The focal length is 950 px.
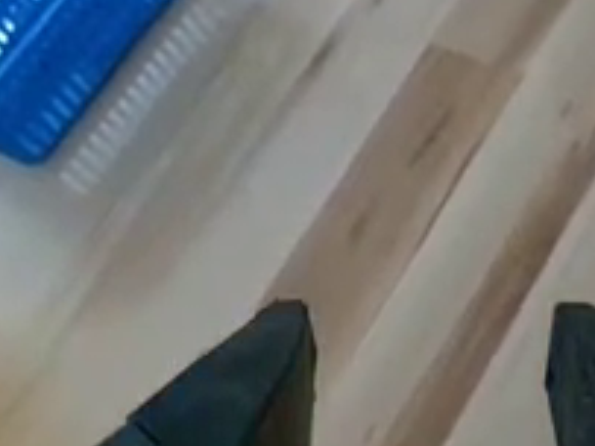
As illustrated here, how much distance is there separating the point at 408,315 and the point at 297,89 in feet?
0.374

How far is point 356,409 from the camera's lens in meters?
0.324

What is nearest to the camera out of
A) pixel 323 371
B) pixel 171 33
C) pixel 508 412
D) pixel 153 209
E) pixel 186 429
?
pixel 186 429

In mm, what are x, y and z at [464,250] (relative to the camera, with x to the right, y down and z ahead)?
(60, 10, 335)

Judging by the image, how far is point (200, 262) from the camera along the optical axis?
374mm

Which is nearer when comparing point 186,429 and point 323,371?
point 186,429

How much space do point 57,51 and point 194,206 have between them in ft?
0.292

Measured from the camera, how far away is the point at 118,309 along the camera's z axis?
1.242 ft

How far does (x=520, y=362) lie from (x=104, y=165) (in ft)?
0.660

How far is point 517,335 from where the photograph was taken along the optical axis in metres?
0.314

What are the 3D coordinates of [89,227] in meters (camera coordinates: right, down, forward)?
(-0.086, 0.001, 0.402)

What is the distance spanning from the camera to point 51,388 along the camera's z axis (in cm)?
37.4

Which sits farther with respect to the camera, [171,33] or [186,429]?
[171,33]

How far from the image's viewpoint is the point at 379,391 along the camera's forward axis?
32.3cm

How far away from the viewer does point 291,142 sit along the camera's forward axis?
38.3 centimetres

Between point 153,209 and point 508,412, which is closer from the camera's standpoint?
point 508,412

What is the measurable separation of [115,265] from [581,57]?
0.200m

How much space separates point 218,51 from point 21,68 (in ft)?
0.273

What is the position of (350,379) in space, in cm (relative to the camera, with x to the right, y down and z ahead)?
(1.9, 5.4, 33.0)

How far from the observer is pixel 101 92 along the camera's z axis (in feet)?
1.427

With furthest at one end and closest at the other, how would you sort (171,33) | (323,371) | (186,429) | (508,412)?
(171,33)
(323,371)
(508,412)
(186,429)

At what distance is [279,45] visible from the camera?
0.408m

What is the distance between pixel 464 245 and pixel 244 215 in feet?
0.297
